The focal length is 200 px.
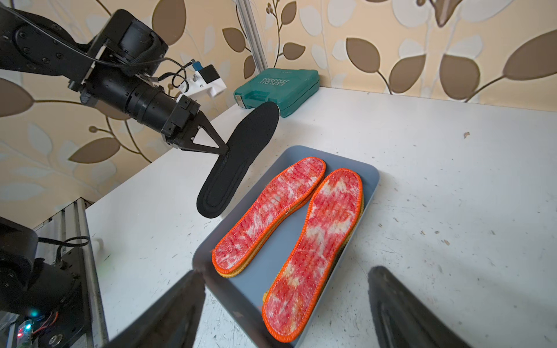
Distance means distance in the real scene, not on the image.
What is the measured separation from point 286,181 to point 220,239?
5.67 inches

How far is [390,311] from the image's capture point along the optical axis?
0.08 metres

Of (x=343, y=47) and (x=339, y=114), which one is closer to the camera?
(x=339, y=114)

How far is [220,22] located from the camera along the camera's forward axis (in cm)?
67.0

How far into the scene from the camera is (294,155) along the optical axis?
1.320 feet

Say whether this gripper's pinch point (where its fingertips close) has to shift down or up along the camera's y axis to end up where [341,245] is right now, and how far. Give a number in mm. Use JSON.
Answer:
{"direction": "down", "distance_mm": 41}

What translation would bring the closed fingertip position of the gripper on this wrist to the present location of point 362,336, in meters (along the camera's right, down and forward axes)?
(0.086, 0.118, 0.117)

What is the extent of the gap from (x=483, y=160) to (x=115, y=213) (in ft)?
2.52

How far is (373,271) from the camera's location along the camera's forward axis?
0.314 feet

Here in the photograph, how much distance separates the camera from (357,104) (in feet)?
1.71

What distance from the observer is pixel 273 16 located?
2.166 feet

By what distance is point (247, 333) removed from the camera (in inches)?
8.20

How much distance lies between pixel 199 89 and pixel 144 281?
0.32m

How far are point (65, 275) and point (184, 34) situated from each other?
2.087 feet

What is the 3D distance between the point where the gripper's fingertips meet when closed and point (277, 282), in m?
0.17

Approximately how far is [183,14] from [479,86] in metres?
0.79

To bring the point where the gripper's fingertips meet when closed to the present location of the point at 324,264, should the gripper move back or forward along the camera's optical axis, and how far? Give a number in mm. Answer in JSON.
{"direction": "forward", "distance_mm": 147}

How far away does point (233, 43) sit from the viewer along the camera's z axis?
0.72 metres

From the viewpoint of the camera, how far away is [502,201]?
10.52 inches

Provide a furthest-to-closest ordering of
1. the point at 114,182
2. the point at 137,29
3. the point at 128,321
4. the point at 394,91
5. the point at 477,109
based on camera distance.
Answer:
the point at 114,182
the point at 394,91
the point at 477,109
the point at 128,321
the point at 137,29

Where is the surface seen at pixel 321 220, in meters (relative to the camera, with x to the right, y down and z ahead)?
(0.056, 0.068, 0.284)

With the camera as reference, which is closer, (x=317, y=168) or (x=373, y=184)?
(x=373, y=184)

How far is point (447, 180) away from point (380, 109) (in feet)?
0.76

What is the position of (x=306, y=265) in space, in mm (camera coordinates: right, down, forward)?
(30, 112, 248)

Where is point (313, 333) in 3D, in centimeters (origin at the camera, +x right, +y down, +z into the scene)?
(3.5, 17.5, 22.5)

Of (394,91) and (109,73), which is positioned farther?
(394,91)

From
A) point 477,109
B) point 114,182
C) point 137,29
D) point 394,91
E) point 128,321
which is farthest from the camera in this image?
point 114,182
